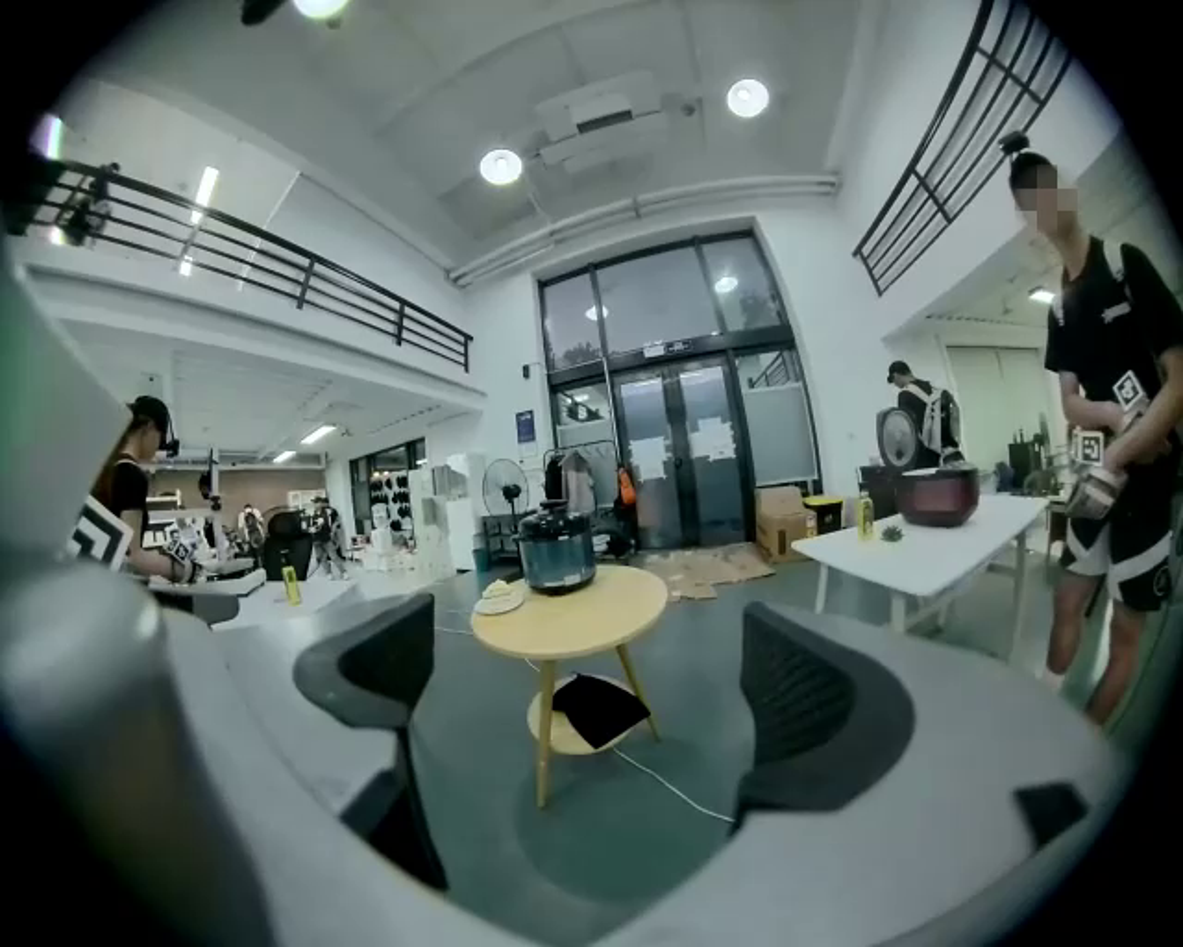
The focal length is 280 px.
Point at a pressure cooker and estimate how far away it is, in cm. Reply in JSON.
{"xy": [557, 550], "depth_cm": 83.3}
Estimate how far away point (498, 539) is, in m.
3.919
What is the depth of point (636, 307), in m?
3.755
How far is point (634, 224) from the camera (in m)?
3.360
